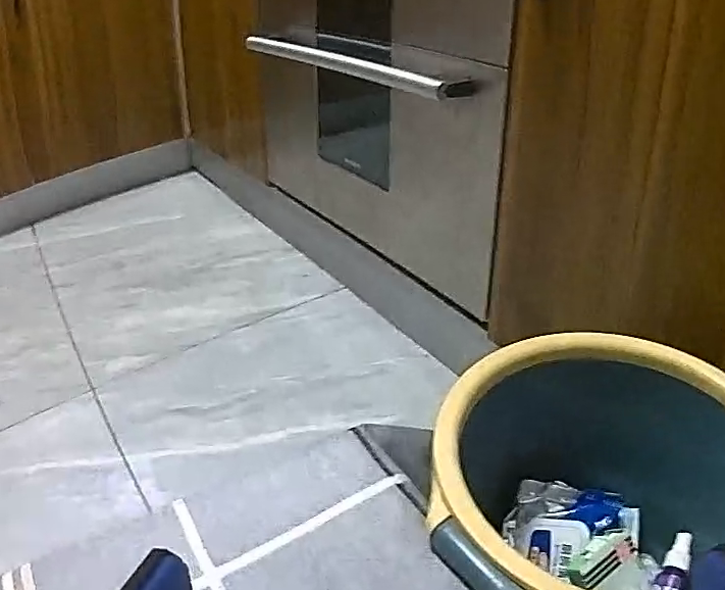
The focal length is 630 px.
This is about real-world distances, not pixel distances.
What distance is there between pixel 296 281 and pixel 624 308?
64.6 cm

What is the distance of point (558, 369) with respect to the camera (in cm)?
47.1

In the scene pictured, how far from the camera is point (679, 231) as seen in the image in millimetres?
481

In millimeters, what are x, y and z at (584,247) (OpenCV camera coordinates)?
(213, -50, 580)

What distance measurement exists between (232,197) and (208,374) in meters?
0.618

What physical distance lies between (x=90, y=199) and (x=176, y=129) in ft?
0.908

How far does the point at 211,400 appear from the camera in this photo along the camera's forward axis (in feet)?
2.725

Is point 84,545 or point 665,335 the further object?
point 665,335

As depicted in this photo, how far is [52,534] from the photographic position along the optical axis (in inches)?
25.00

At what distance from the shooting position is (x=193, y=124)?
147.9 centimetres

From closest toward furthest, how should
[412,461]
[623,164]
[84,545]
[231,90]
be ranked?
[84,545] → [412,461] → [623,164] → [231,90]

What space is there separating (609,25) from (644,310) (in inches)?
10.31

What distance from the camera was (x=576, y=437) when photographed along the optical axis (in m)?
0.501

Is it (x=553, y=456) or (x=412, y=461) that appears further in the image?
(x=553, y=456)

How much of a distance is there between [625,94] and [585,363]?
9.21 inches

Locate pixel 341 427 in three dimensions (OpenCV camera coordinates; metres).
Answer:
(-0.028, 0.165, 0.778)

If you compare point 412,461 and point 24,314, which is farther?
point 24,314

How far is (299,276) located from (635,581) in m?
0.794

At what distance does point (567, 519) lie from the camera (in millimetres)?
484

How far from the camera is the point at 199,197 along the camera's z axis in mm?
1441

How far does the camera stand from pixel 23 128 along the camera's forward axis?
1275mm

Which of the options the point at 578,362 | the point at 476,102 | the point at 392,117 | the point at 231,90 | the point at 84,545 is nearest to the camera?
the point at 84,545

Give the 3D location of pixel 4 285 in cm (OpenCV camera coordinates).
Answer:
(-74.1, -4.4, 114.9)
